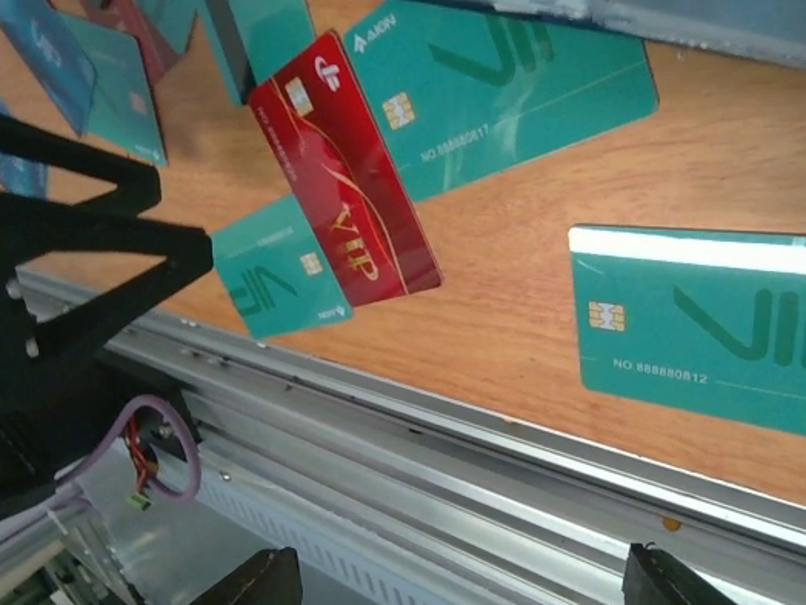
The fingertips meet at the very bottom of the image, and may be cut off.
[request] Estimate how much forward motion is left before the fingertips draw even with the red VIP card near [314, 116]. Reply in plain English.
[reply] To be level with the red VIP card near [314, 116], the gripper must still advance 14.7cm.
[request] distance camera the blue VIP card near [34, 26]
Reply in plain English.
[reply] The z-distance from the camera to the blue VIP card near [34, 26] is 28.0cm.
[request] Are you pointing at the red VIP card near [314, 116] closely enough that the miss is under 5cm? Write 1 for yes and 0 for no.
[reply] 0
[request] Give the lateral move that would center the gripper on the teal VIP card near [799, 334]. Reply in plain English.
[reply] Taken left-right from the claw, the teal VIP card near [799, 334] is located 8.1cm right.
[request] The blue VIP card near [34, 26], left or right of the fingertips, and how much? Reply in plain English.
[reply] With respect to the gripper tips, the lateral displacement of the blue VIP card near [34, 26] is 20.1cm left.
[request] What distance along the pointing axis separates the jaws from the teal VIP card near [799, 334]? Reply in plain English.
[reply] The along-axis distance from the fingertips to the teal VIP card near [799, 334] works out to 6.3cm.
